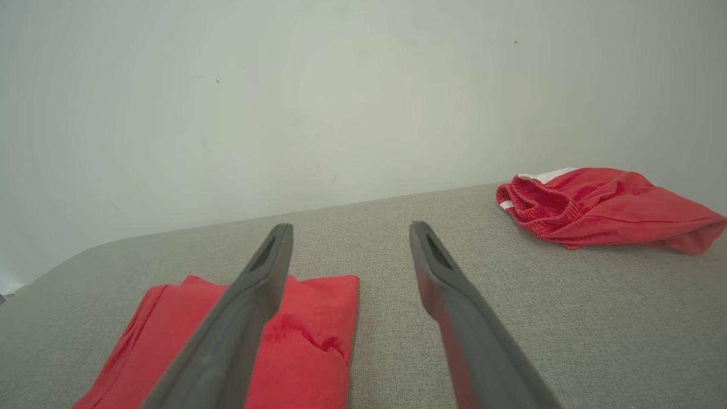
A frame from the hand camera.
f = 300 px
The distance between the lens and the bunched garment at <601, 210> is 287 millimetres.
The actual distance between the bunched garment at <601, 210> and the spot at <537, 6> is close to 418 millimetres.
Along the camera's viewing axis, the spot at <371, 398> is 198 millimetres out.
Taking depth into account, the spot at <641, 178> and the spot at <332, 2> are 542 millimetres apart.
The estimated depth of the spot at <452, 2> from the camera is 520 millimetres.
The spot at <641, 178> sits 340 millimetres from the camera.
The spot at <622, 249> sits 281 millimetres from the camera.
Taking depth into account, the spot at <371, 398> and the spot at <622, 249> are 281 millimetres apart.
